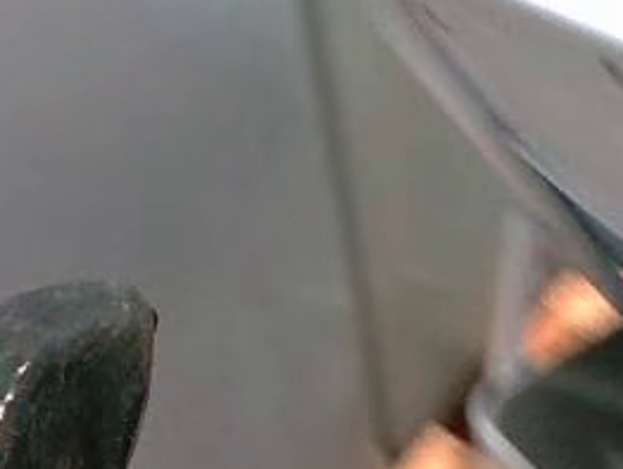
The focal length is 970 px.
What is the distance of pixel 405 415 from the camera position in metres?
0.880

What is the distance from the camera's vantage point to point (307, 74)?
643mm

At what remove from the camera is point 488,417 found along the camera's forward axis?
650mm

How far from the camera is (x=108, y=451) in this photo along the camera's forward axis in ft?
0.294

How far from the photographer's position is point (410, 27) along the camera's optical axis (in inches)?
18.24

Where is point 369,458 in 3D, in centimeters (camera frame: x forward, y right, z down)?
(85.2, 5.2, 20.0)

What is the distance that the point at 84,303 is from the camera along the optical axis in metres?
0.091

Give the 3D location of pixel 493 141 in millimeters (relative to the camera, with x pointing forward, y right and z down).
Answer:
(564, 108, -55)

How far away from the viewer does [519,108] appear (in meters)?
0.430

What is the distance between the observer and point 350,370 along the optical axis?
0.795 metres

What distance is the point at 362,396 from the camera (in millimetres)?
820
